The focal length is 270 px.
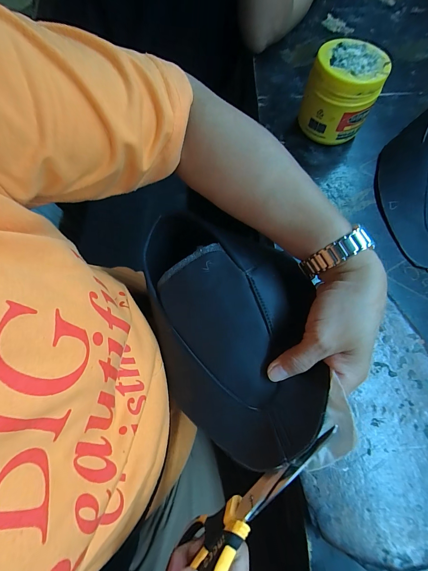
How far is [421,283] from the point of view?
1.115 ft

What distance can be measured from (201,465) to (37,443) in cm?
28.6

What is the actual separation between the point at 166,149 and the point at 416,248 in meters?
0.333

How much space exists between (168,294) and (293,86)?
16.61 inches

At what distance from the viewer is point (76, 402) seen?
17.3 centimetres

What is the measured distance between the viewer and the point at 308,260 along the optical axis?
233 mm

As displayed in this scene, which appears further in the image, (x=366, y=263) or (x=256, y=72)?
(x=256, y=72)

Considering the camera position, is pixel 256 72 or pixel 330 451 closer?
pixel 330 451

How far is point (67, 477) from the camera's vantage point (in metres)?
0.171

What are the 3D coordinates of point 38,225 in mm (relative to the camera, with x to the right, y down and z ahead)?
(-123, -42, 189)

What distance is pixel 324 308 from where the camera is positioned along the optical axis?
0.206 m

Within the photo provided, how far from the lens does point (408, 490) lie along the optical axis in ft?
0.841

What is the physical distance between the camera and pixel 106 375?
7.58 inches

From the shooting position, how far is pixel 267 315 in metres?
0.247

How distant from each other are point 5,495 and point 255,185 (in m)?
0.254

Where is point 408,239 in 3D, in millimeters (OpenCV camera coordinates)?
(255, -60, 354)

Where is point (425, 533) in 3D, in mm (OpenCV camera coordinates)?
(193, 225, 246)

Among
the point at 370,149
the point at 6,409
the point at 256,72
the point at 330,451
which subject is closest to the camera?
the point at 6,409

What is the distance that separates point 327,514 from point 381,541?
0.051 m

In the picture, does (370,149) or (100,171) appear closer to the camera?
(100,171)

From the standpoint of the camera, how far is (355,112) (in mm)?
349

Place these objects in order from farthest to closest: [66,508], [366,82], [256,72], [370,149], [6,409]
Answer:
[256,72]
[370,149]
[366,82]
[66,508]
[6,409]

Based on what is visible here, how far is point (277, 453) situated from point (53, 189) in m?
0.254
